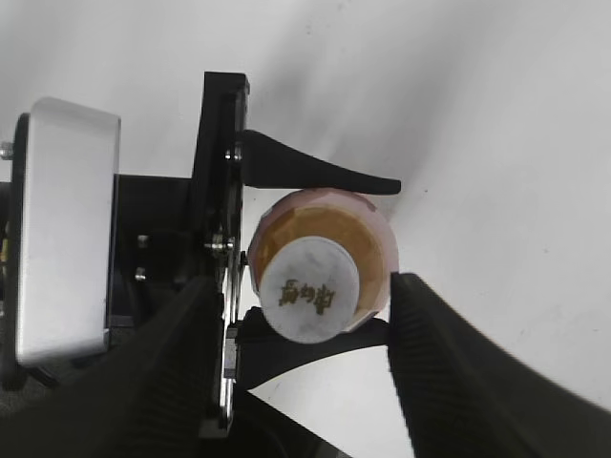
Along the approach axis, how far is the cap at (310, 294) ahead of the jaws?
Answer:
11 millimetres
